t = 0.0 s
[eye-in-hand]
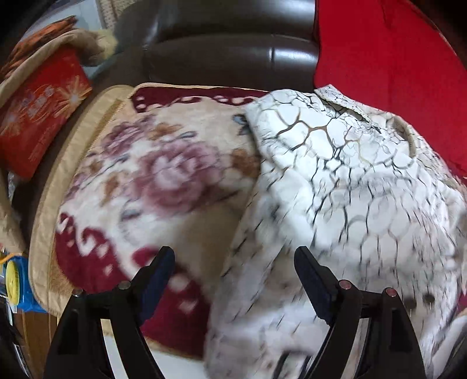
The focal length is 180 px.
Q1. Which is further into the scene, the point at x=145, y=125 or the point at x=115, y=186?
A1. point at x=145, y=125

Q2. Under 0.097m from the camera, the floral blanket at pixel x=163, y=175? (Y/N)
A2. N

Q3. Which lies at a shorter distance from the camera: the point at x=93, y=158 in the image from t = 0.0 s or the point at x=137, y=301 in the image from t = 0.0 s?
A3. point at x=137, y=301 in the image from t = 0.0 s

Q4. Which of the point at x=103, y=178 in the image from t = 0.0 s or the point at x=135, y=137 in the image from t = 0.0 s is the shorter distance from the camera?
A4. point at x=103, y=178 in the image from t = 0.0 s

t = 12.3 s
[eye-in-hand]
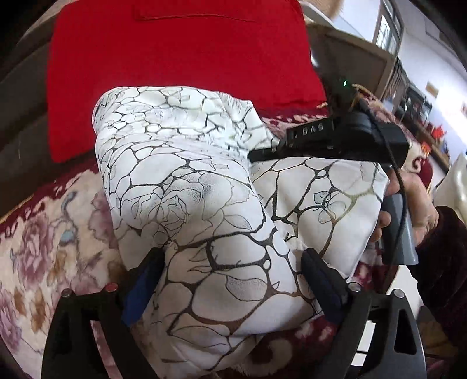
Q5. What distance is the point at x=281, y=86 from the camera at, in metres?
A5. 0.435

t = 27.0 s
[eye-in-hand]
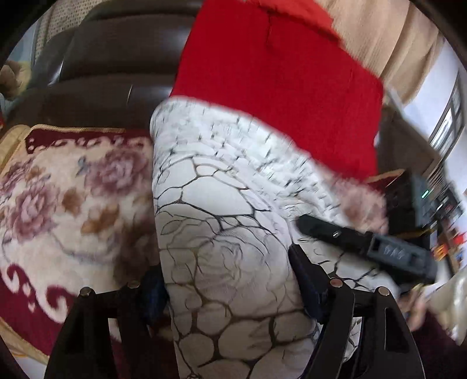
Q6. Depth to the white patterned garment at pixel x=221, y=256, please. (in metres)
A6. 0.095

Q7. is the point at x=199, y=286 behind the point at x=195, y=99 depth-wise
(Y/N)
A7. N

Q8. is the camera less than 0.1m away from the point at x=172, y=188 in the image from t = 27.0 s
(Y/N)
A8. N

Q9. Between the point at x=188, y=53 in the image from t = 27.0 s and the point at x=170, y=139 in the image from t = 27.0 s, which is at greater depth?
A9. point at x=188, y=53 in the image from t = 27.0 s

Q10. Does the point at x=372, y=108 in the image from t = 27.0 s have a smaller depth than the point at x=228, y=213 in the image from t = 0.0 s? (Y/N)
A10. N

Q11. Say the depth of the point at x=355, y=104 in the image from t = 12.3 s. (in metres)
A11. 0.090

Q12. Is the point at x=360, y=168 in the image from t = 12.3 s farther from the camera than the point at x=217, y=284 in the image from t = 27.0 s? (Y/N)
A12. Y

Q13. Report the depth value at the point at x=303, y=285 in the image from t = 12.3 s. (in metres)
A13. 0.086

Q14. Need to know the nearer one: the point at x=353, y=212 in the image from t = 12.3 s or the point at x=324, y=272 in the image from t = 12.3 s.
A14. point at x=324, y=272 in the image from t = 12.3 s

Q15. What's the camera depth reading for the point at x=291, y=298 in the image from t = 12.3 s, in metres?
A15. 0.080

